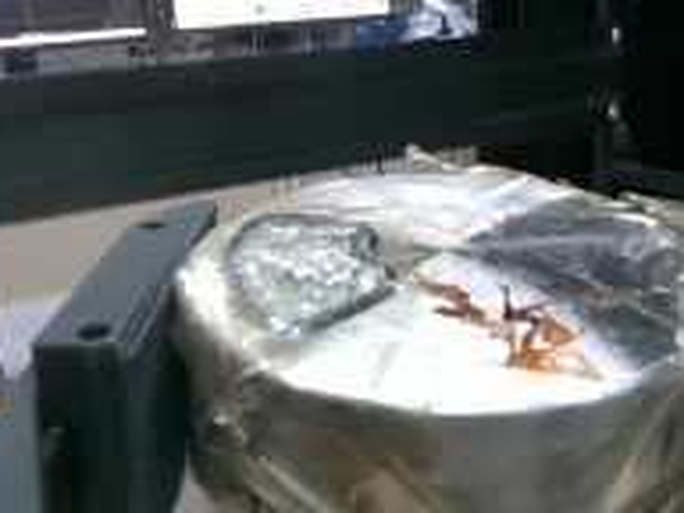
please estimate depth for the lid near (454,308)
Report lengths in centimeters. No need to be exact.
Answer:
8 centimeters, roughly.
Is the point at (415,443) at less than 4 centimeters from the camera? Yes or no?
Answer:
no
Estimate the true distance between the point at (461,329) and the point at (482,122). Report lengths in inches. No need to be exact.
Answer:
About 13 inches apart.
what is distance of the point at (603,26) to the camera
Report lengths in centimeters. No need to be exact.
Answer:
Estimated at 41 centimeters.
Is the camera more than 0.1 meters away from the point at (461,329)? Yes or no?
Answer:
no
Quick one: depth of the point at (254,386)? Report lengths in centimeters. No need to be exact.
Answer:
7 centimeters or so.
